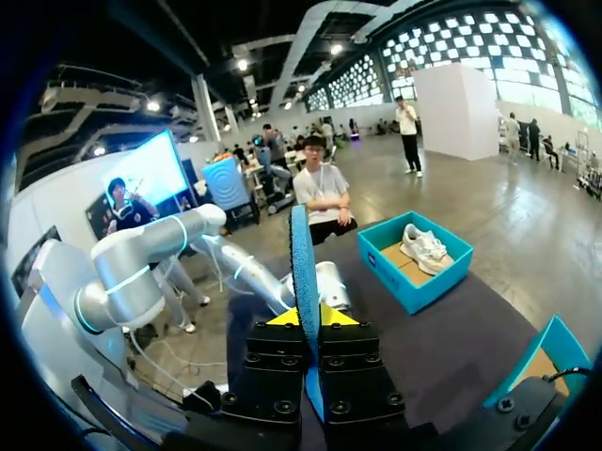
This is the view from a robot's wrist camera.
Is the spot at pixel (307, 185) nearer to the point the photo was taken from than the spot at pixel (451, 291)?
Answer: nope
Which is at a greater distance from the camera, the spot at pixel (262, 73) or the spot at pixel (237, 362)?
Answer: spot at pixel (262, 73)
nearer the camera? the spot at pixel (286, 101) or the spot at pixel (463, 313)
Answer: spot at pixel (463, 313)
